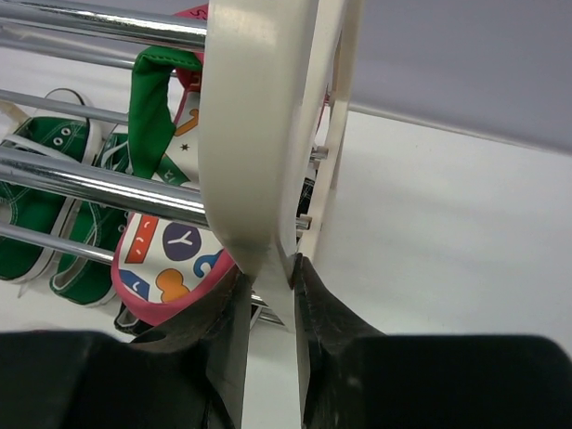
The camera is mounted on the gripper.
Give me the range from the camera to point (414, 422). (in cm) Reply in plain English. From the viewpoint of this photo, point (414, 422) is 2.9 cm away.
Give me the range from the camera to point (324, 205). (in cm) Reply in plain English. From the viewpoint of this photo, point (324, 205) is 25.7 cm away.
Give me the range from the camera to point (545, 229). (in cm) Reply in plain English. From the viewpoint of this photo, point (545, 229) is 42.8 cm away.
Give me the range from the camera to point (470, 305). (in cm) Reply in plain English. From the viewpoint of this photo, point (470, 305) is 40.5 cm away.
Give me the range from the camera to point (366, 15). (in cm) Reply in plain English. From the viewpoint of this photo, point (366, 15) is 38.2 cm away.
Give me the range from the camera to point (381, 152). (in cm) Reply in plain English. From the viewpoint of this photo, point (381, 152) is 48.4 cm away.
